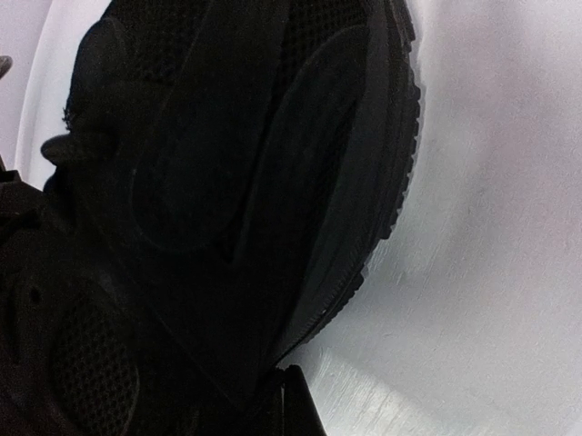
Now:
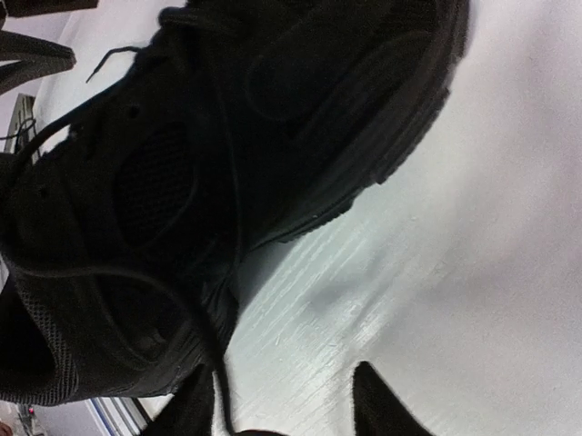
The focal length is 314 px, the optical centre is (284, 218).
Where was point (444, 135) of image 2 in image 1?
[429, 43]
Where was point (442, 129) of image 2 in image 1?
[424, 38]
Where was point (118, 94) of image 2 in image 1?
moved
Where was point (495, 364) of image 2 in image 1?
out of view
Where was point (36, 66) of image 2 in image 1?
moved
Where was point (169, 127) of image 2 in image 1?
moved
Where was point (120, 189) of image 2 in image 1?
moved
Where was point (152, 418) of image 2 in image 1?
on the gripper
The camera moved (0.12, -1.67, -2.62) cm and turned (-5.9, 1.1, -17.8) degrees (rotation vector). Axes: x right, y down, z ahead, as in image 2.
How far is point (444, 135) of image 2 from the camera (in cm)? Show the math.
Match in image 1: (429, 43)
Lens distortion: too large to triangulate
Depth ≈ 10.4 cm
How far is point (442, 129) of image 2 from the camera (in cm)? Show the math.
Match in image 1: (424, 38)
Lens distortion: too large to triangulate
Depth ≈ 10.5 cm
